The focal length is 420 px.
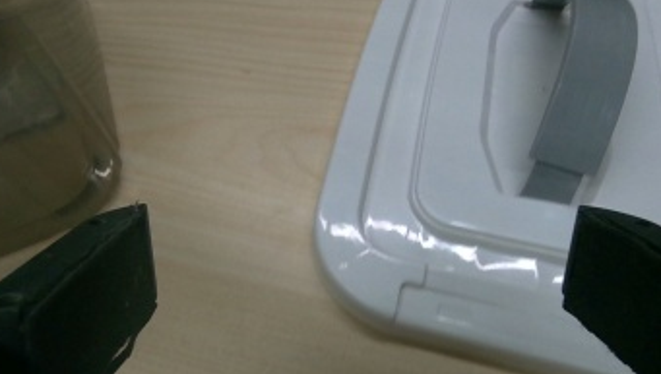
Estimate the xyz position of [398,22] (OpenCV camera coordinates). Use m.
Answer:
(0.036, -0.087, 0.223)

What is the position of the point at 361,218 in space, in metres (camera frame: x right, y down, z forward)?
(0.012, 0.012, 0.163)

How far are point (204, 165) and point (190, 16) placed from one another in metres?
0.115

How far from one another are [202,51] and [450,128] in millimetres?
145

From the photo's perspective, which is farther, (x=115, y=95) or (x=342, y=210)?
(x=115, y=95)

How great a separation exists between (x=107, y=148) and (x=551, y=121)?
7.77 inches

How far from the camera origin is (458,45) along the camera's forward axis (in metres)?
0.216

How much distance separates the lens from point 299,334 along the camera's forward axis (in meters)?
0.152

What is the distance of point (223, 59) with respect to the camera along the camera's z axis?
0.233m

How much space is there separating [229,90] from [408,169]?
105 mm

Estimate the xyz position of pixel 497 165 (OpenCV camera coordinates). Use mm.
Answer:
(69, -9, 176)

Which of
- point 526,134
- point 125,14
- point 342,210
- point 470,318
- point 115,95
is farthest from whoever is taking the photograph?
point 125,14

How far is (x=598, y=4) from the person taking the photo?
158 mm

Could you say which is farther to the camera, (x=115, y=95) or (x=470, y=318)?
(x=115, y=95)

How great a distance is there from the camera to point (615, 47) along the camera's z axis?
15.4cm

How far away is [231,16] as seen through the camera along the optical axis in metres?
0.253

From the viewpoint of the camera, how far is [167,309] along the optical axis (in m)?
0.160

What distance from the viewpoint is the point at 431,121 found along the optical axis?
190 mm

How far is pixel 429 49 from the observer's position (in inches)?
8.46

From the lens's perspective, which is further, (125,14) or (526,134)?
(125,14)

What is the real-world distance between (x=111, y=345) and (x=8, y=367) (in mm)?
18

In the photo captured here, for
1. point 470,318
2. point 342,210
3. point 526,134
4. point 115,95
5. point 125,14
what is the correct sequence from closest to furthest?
1. point 470,318
2. point 342,210
3. point 526,134
4. point 115,95
5. point 125,14

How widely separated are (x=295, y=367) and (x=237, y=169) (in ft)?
0.295
